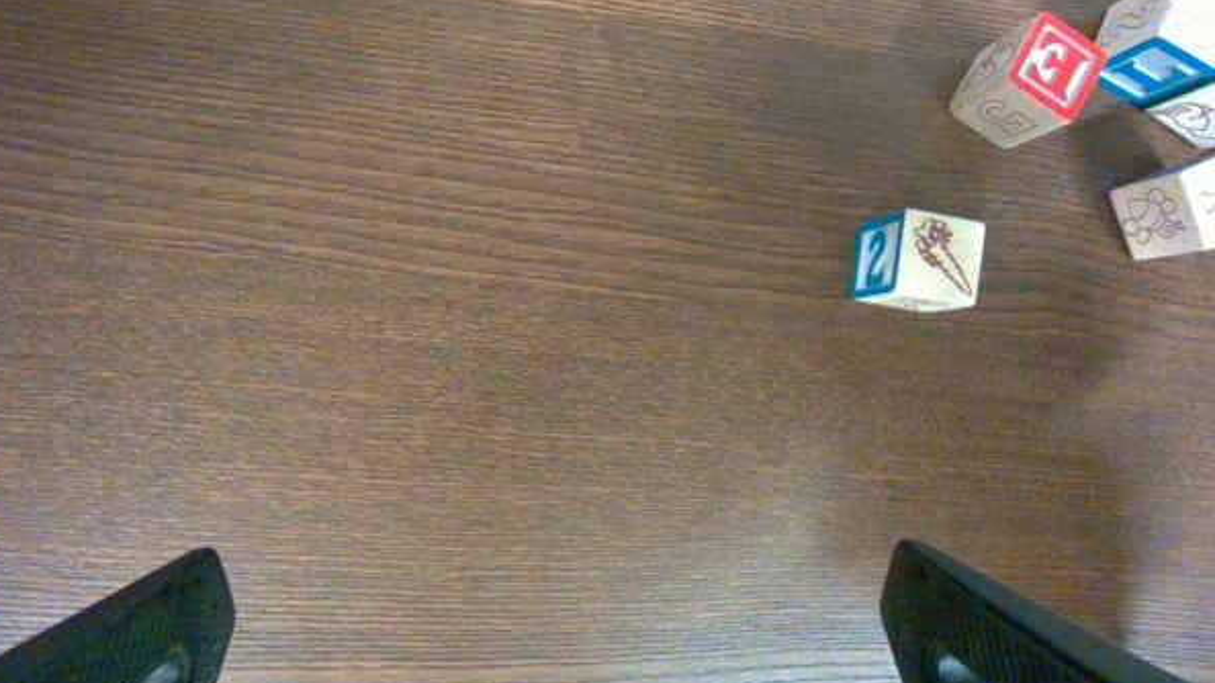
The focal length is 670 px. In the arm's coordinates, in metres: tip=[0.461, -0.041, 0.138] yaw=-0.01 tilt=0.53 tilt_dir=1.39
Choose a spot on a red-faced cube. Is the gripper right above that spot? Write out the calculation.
Red-faced cube: at (1056, 64)
Spot straight below the gripper: (517, 464)
Offset right in the picture: about 0.189 m
Offset up in the picture: about 0.146 m
Picture right, in the arm's axes = (cos(yaw), sin(yaw)) = (cos(-0.01), sin(-0.01)) = (1.000, -0.010)
Picture up, in the arm's axes = (-sin(yaw), cos(yaw)) = (0.010, 1.000)
Move = offset right * picture right + offset up * picture up = 0.189 * (1.000, -0.010) + 0.146 * (0.010, 1.000) = (0.190, 0.144) m
New position = tip + move = (0.461, -0.041) + (0.190, 0.144) = (0.651, 0.103) m
Distance to move = sqrt(0.190^2 + 0.144^2) = 0.238 m
Lined up (within 0.02 m)? 0.238 >= 0.02, so no
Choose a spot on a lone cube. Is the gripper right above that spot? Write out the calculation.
Lone cube: at (917, 260)
Spot straight below the gripper: (517, 464)
Offset right in the picture: about 0.134 m
Offset up in the picture: about 0.073 m
Picture right, in the arm's axes = (cos(yaw), sin(yaw)) = (cos(-0.01), sin(-0.01)) = (1.000, -0.010)
Picture up, in the arm's axes = (-sin(yaw), cos(yaw)) = (0.010, 1.000)
Move = offset right * picture right + offset up * picture up = 0.134 * (1.000, -0.010) + 0.073 * (0.010, 1.000) = (0.135, 0.072) m
New position = tip + move = (0.461, -0.041) + (0.135, 0.072) = (0.596, 0.031) m
Distance to move = sqrt(0.135^2 + 0.072^2) = 0.153 m
Lined up (within 0.02 m)? 0.153 >= 0.02, so no
